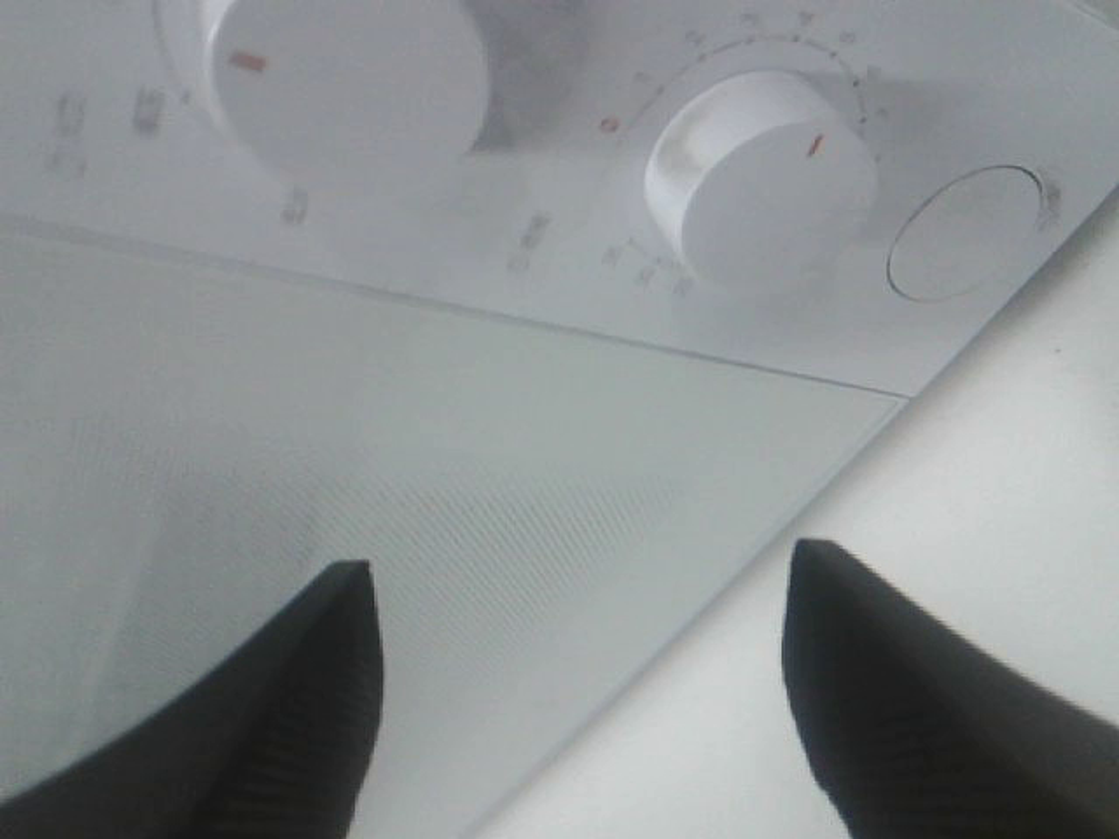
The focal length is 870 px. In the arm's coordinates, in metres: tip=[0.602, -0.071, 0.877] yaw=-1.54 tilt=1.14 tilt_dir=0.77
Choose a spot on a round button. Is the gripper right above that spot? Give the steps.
Round button: at (971, 229)
Where the gripper would land: (1071, 656)
Error right in the image ≈ 0.020 m (as if seen from straight overhead; perspective puts the point's pixel left of the landing spot)
Error up in the image ≈ 0.083 m
Image right, in the arm's axes = (cos(yaw), sin(yaw)) = (cos(-1.54), sin(-1.54)) = (0.031, -1.000)
Image up, in the arm's axes = (-sin(yaw), cos(yaw)) = (1.000, 0.031)
Move = error right × image right + error up × image up = 0.020 × (0.031, -1.000) + 0.083 × (1.000, 0.031) = (0.084, -0.017) m
New position = tip + move = (0.602, -0.071) + (0.084, -0.017) = (0.686, -0.088) m
Length of the move = √(0.084² + (-0.017)²) = 0.086 m
Lined up (within 0.02 m)? 0.086 ≥ 0.02, so no
